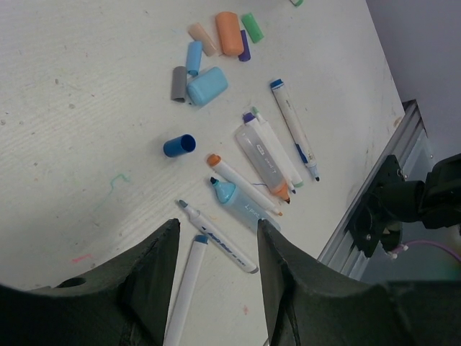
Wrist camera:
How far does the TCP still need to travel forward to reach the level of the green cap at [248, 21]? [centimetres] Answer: 25.5
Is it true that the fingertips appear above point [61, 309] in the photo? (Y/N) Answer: Y
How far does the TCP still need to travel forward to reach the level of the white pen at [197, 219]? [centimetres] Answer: 5.8
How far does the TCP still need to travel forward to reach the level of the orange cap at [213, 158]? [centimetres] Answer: 11.0
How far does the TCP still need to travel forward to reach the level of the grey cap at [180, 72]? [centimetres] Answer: 15.6
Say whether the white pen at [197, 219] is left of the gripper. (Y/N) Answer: Y
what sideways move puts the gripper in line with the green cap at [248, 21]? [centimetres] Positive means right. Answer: 2.5
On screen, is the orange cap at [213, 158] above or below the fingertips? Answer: above
